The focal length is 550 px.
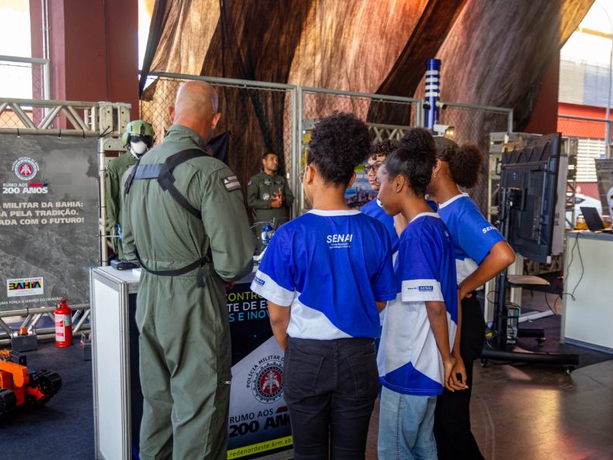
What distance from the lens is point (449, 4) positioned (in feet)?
30.0

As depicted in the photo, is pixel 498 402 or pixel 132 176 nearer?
pixel 132 176

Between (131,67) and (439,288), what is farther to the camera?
(131,67)

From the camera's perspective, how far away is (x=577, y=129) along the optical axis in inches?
606

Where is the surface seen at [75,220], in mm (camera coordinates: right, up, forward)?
(-2197, 91, 5193)

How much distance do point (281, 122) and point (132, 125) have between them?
326 cm

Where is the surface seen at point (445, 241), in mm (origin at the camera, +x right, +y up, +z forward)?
(495, -40, 1966)

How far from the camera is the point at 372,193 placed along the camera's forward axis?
6943 mm

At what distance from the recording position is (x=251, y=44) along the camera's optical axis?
7731mm

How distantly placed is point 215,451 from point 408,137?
4.65 ft

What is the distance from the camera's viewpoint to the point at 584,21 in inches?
642

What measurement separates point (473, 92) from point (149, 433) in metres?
8.96

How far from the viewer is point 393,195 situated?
2.02m

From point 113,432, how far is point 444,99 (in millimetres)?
8541

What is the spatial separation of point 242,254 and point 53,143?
3783 mm

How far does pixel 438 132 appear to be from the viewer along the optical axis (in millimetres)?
6980

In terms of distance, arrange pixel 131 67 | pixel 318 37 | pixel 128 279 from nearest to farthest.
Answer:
pixel 128 279 < pixel 131 67 < pixel 318 37

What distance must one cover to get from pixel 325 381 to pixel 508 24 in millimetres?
9318

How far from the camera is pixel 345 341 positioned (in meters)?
1.66

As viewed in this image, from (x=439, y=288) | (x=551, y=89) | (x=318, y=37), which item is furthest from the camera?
(x=551, y=89)

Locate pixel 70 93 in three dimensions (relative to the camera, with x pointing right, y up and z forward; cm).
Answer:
(-253, 145, 584)

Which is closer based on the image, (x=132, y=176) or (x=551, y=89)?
(x=132, y=176)

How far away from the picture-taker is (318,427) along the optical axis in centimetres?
169
